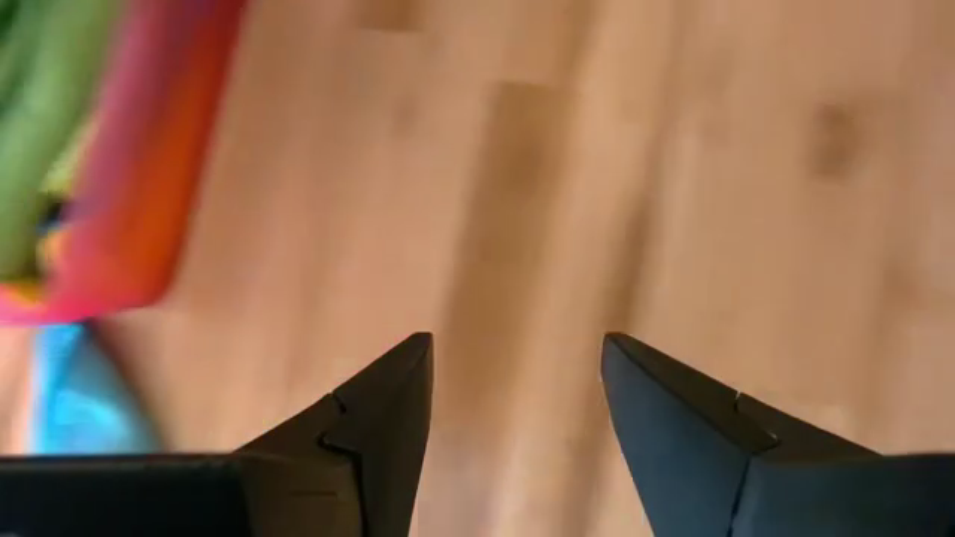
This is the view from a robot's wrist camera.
To reach the green towel at [57, 66], the hand has to go left.
Counting only the direction the gripper points, the green towel at [57, 66] is ahead of the jaw tips by 11.3 cm.
